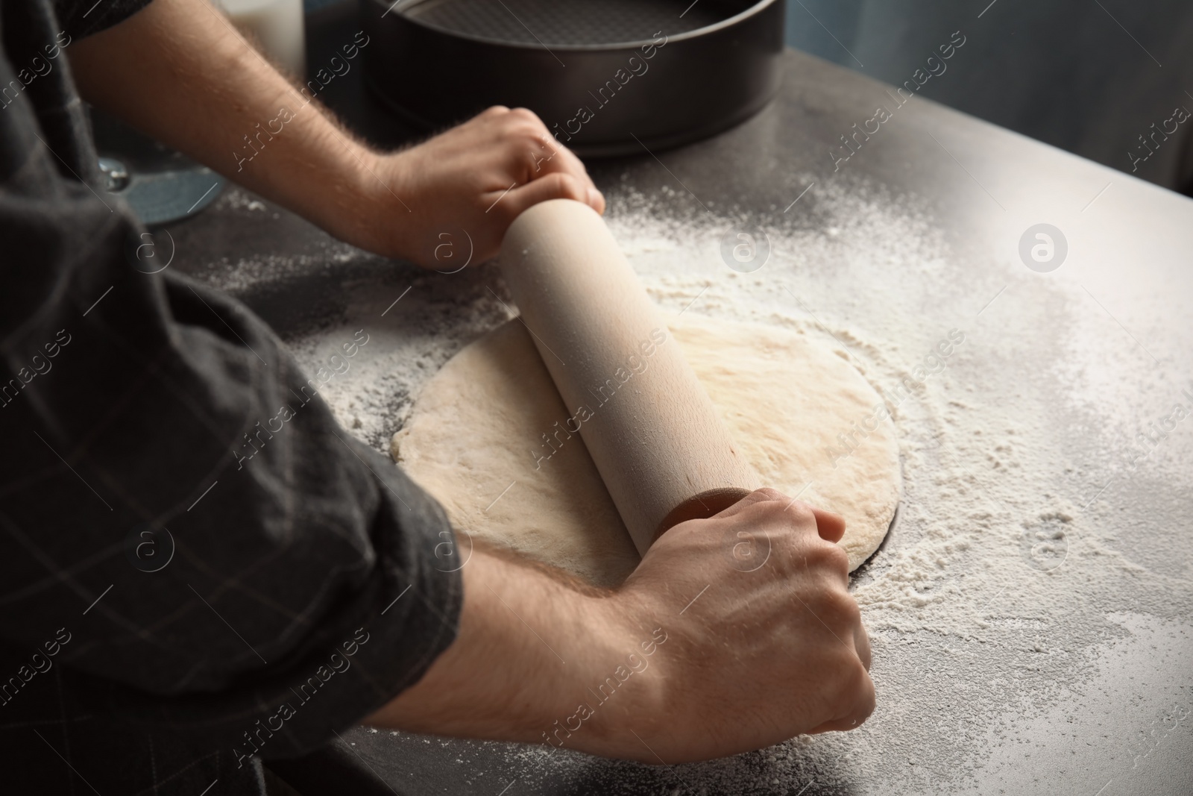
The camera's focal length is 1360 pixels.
The raw dough at x=567, y=487 and the wooden rolling pin at x=620, y=374 sit about 0.066 m from each other.
The wooden rolling pin at x=620, y=374 is at a depth of 0.711 m.
Physically, the raw dough at x=567, y=487 is about 0.270 m in length.
The distance between the lens and the raw dough at x=567, y=487 is 0.718 m.
